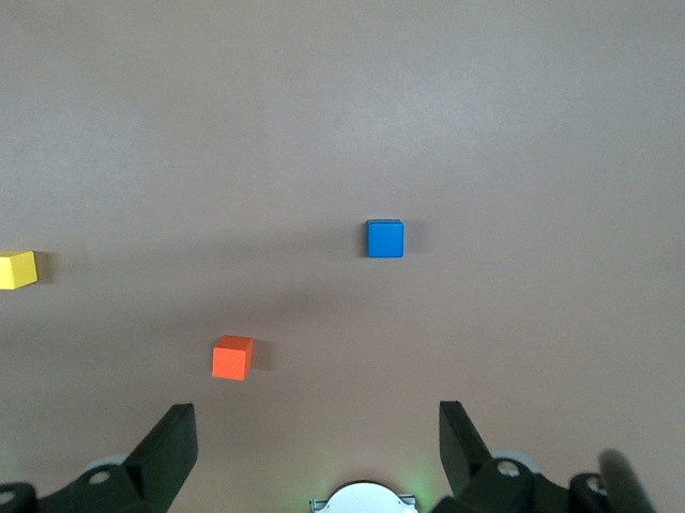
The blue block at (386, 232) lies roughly 436 mm from the fingertips.
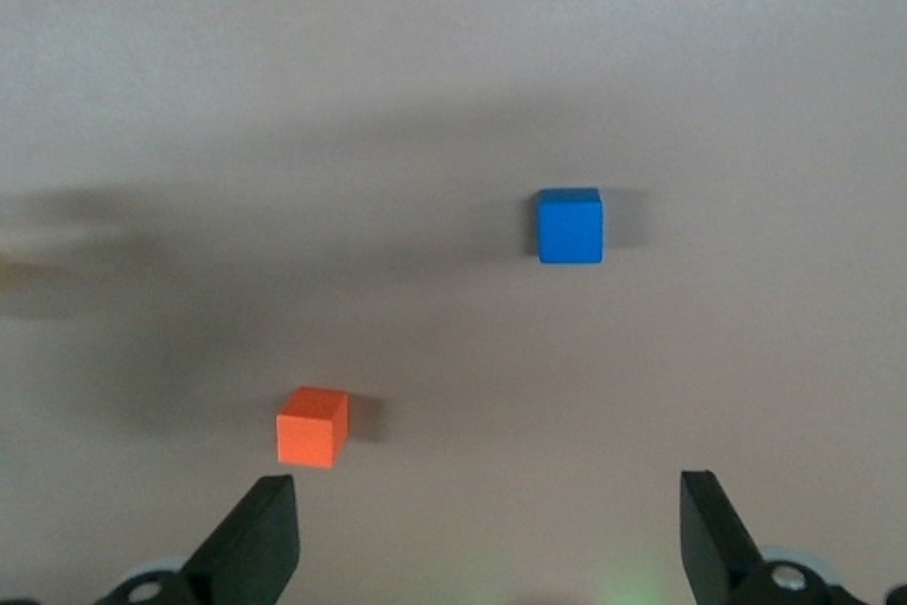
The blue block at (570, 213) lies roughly 349 mm from the fingertips.
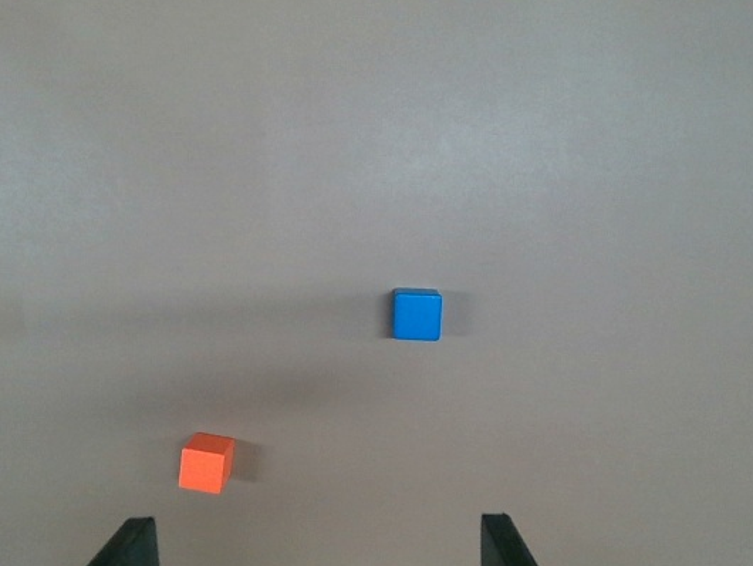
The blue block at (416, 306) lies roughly 434 mm from the fingertips.
